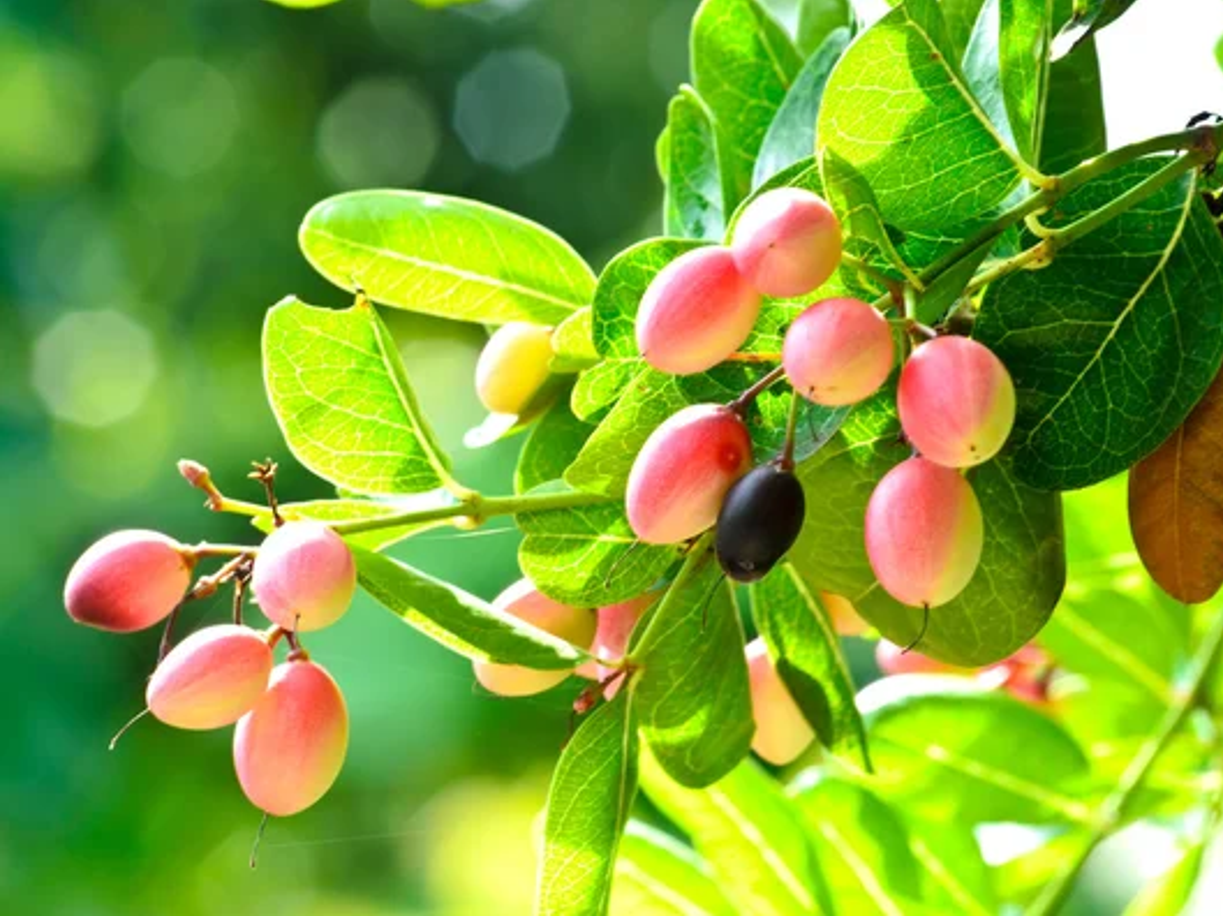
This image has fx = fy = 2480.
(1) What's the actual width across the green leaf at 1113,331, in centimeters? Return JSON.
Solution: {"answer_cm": 2.9}
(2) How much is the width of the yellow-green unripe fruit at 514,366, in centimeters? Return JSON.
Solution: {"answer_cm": 1.0}
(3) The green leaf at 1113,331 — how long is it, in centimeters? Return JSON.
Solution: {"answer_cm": 4.3}
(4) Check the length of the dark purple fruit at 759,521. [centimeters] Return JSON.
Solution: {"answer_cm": 1.4}
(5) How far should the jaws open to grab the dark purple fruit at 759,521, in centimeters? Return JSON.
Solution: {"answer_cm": 0.9}
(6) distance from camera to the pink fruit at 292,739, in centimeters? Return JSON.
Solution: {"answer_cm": 32.2}
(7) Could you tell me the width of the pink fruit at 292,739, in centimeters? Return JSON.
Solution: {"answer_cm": 1.5}
